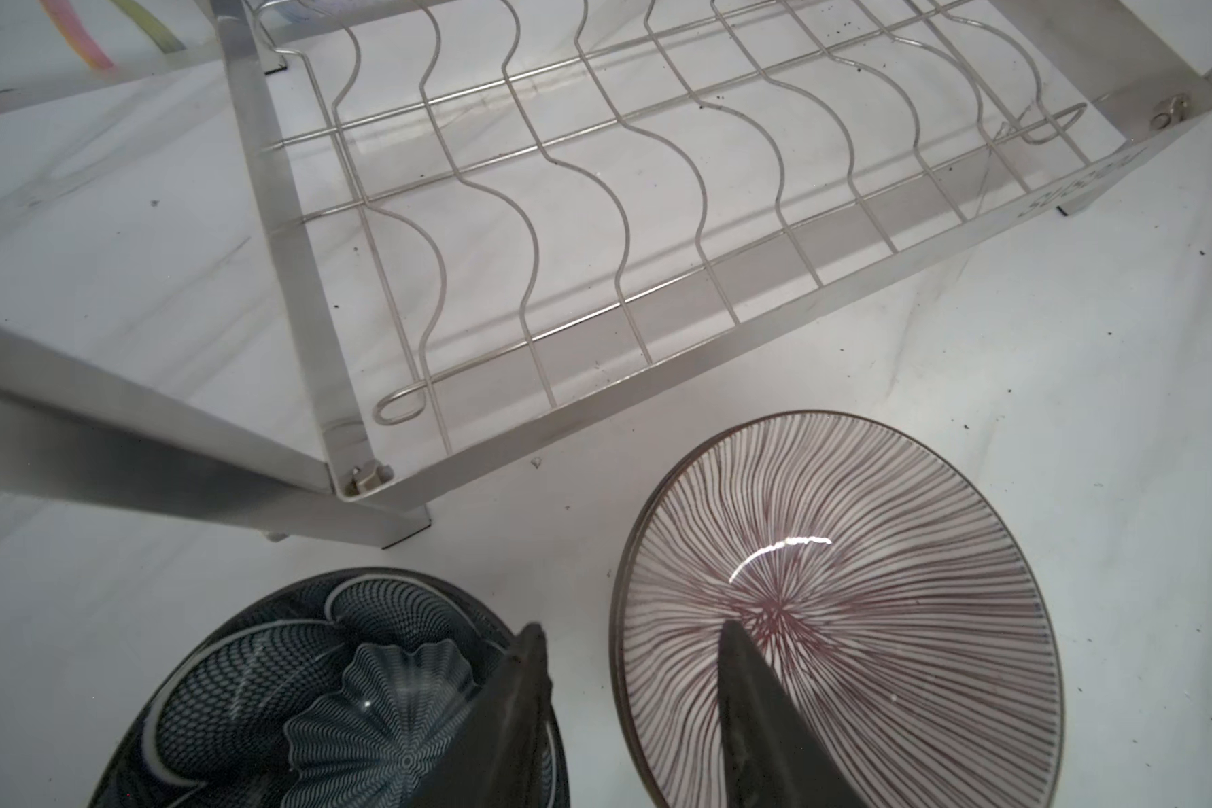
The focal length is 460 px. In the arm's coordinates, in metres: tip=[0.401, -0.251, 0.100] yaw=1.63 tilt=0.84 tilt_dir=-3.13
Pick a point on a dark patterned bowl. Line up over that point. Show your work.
Dark patterned bowl: at (327, 698)
Where the gripper would land: (625, 639)
Offset right in the picture ≈ -0.096 m
Offset up in the picture ≈ -0.019 m
Picture right, in the arm's axes = (cos(yaw), sin(yaw)) = (cos(1.63), sin(1.63)) = (-0.059, 0.998)
Picture up, in the arm's axes = (-sin(yaw), cos(yaw)) = (-0.998, -0.059)
Move = offset right × picture right + offset up × picture up = -0.096 × (-0.059, 0.998) + (-0.019) × (-0.998, -0.059) = (0.025, -0.095) m
New position = tip + move = (0.401, -0.251) + (0.025, -0.095) = (0.426, -0.346) m
Length of the move = √(0.025² + (-0.095)²) = 0.098 m
Lined up already (within 0.02 m)? 0.098 ≥ 0.02, so no
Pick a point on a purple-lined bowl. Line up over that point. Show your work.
Purple-lined bowl: at (871, 592)
Where the gripper would land: (625, 639)
Offset right in the picture ≈ 0.089 m
Offset up in the picture ≈ 0.008 m
Picture right, in the arm's axes = (cos(yaw), sin(yaw)) = (cos(1.63), sin(1.63)) = (-0.059, 0.998)
Picture up, in the arm's axes = (-sin(yaw), cos(yaw)) = (-0.998, -0.059)
Move = offset right × picture right + offset up × picture up = 0.089 × (-0.059, 0.998) + 0.008 × (-0.998, -0.059) = (-0.013, 0.088) m
New position = tip + move = (0.401, -0.251) + (-0.013, 0.088) = (0.388, -0.163) m
Length of the move = √((-0.013)² + 0.088²) = 0.089 m
Lined up already (within 0.02 m)? 0.089 ≥ 0.02, so no
